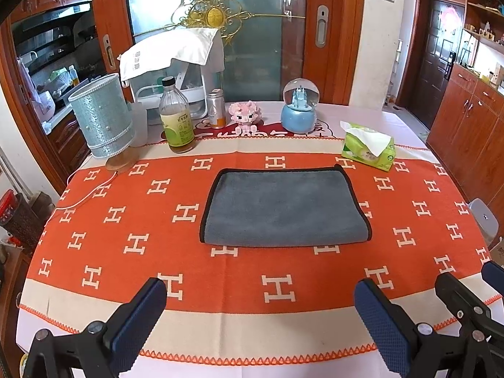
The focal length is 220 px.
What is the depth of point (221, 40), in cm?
55.6
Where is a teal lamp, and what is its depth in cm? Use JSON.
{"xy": [103, 121], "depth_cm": 37.9}
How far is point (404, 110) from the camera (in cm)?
247.0
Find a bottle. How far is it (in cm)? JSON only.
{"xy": [177, 115], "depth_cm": 45.8}
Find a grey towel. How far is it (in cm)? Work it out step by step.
Pixel: (285, 206)
Endpoints: (204, 210), (359, 204)
Span in pixels = √((359 - 204)² + (210 - 204)²) = 155 px
Real span ≈ 29.7 cm
Distance = focal length · real span / span in pixels = 220 · 29.7 / 155 = 42.2 cm
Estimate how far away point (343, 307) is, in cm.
30.7
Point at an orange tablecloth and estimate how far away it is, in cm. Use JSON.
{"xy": [114, 224], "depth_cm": 40.4}
